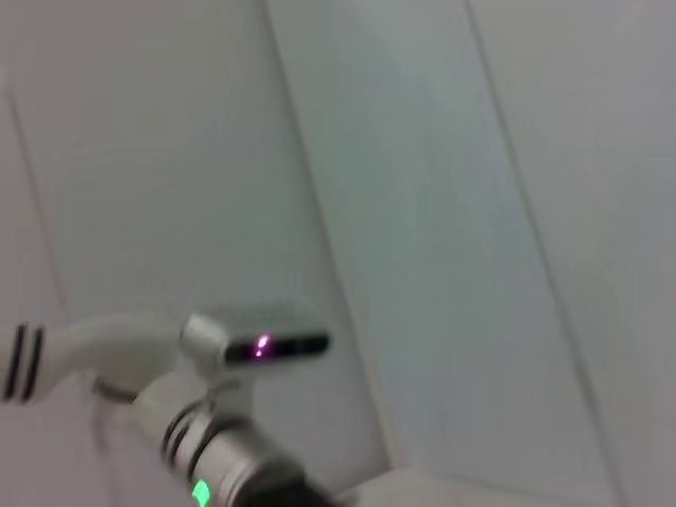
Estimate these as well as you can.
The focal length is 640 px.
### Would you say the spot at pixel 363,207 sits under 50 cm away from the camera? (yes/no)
No.

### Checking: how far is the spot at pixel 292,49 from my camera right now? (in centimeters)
98.9

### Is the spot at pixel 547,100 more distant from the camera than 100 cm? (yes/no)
No.

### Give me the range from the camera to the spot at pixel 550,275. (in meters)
0.663

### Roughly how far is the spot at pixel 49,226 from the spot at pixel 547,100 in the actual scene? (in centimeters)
62.1

